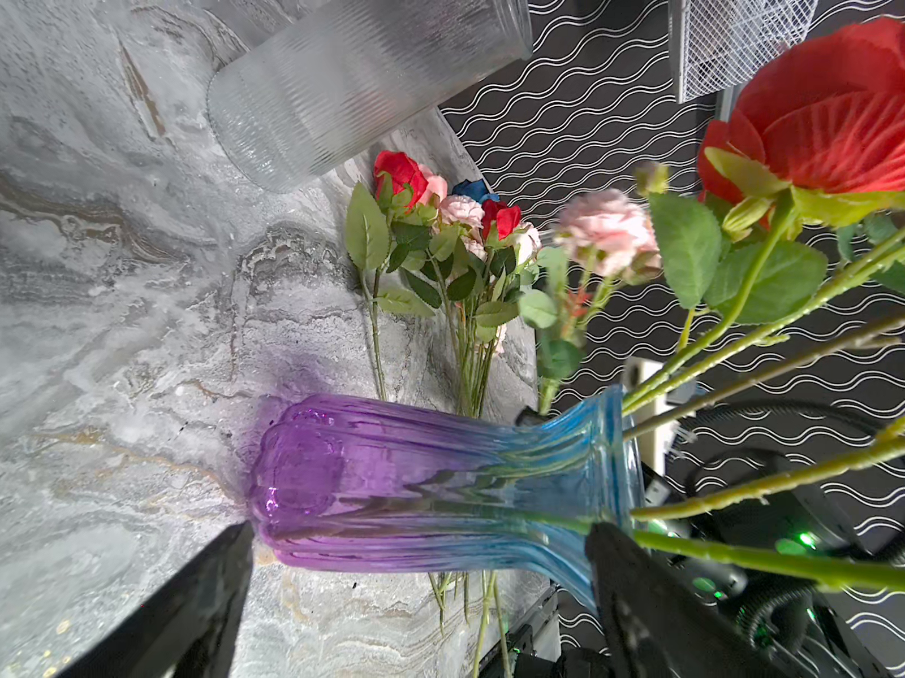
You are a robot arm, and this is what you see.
Operator: Would the hand remain short of the purple-blue vase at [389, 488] following a 20cm forward move along its axis? (Y/N)
Robot: N
Operator: Does the purple-blue vase lie left or right of the jaws? Use a full sentence.
Robot: For alignment with the purple-blue vase, the direction of travel is left.
